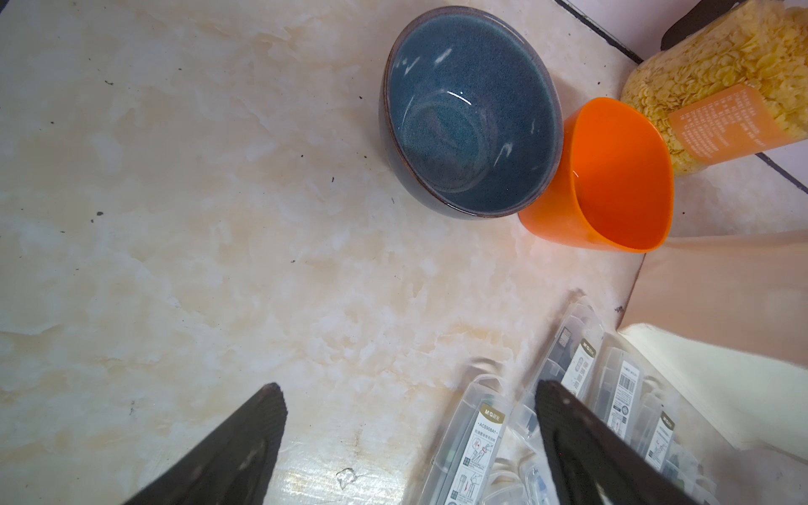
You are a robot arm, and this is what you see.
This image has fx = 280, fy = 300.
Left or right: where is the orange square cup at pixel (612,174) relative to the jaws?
right
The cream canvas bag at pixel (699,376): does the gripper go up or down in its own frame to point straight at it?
down
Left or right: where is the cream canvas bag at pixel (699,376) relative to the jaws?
right
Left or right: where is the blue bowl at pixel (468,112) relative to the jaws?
right
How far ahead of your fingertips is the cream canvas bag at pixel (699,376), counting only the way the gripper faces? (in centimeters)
14.1 cm
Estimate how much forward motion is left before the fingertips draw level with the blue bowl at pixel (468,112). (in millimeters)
210 mm
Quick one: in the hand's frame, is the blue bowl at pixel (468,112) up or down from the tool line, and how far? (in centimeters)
up 7.1 cm
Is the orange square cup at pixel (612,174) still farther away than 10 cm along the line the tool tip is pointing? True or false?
true
